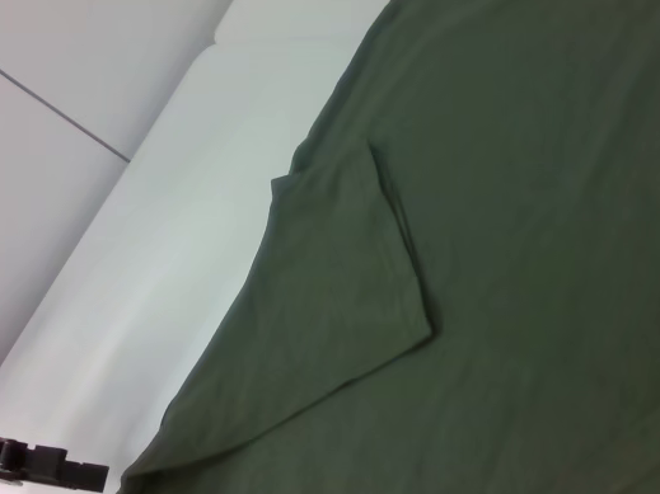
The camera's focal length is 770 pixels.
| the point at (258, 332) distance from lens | 52.3 centimeters |
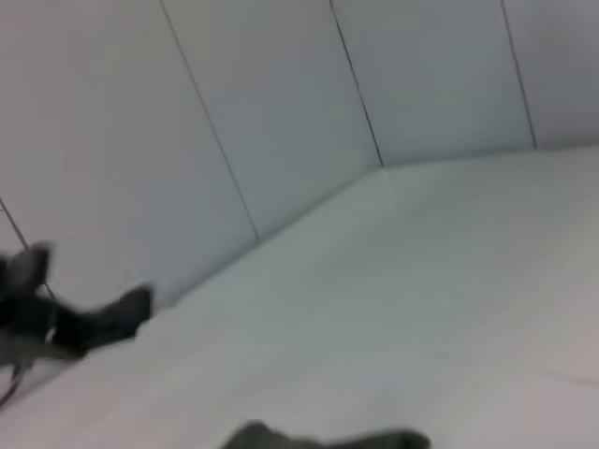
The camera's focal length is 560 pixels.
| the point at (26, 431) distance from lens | 73.1 centimeters |
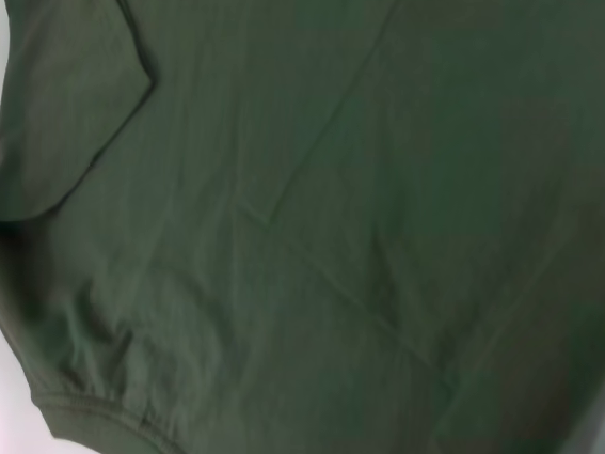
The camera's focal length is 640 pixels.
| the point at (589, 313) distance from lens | 19.0 centimeters |
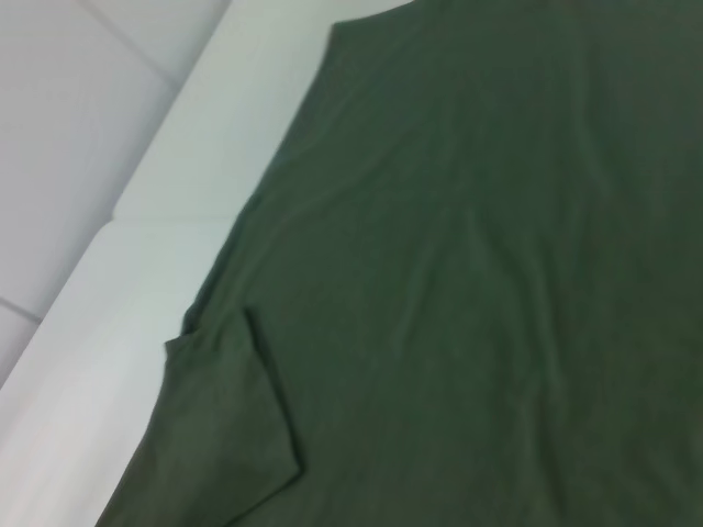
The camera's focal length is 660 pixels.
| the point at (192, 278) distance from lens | 66.7 centimeters |
